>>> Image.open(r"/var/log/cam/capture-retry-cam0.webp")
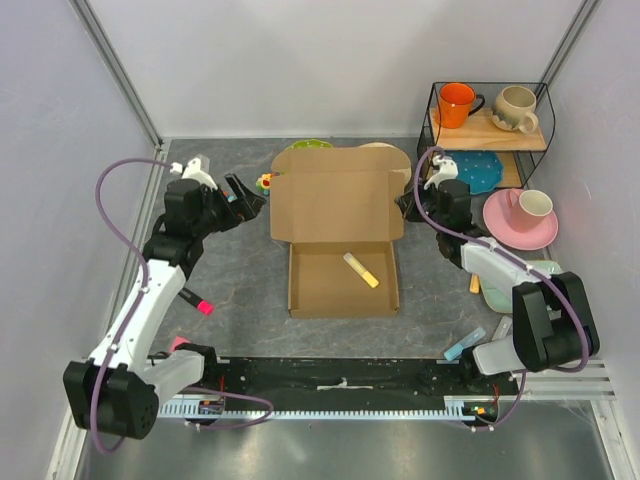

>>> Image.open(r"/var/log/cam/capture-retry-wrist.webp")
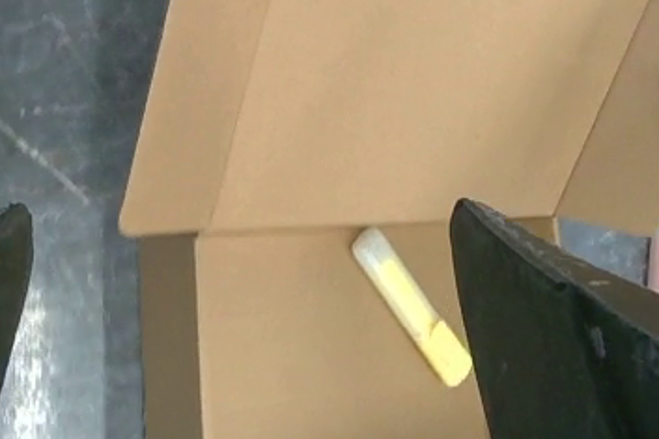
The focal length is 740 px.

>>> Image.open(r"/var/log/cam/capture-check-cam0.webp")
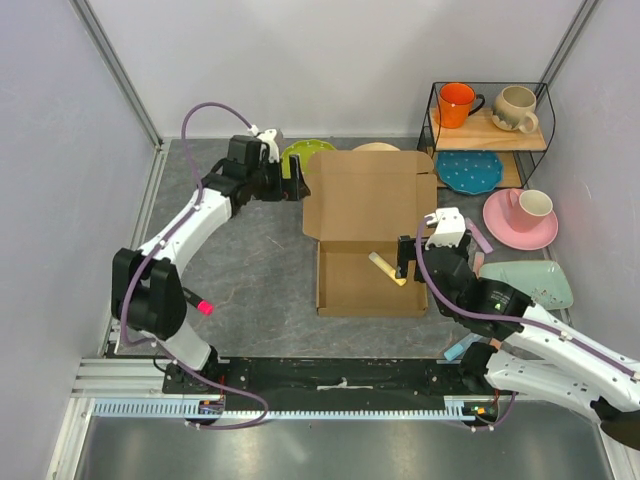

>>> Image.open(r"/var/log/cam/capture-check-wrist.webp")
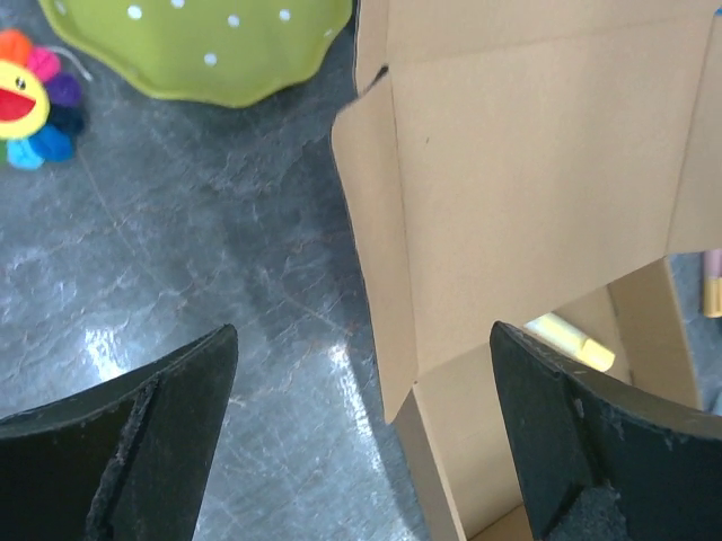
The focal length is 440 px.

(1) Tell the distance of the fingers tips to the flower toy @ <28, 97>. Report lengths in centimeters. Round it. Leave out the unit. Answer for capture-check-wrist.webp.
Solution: 22
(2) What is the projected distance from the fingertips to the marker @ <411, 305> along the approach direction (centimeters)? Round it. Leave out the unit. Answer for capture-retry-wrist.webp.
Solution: 11
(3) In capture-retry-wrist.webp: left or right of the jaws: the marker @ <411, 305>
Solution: right
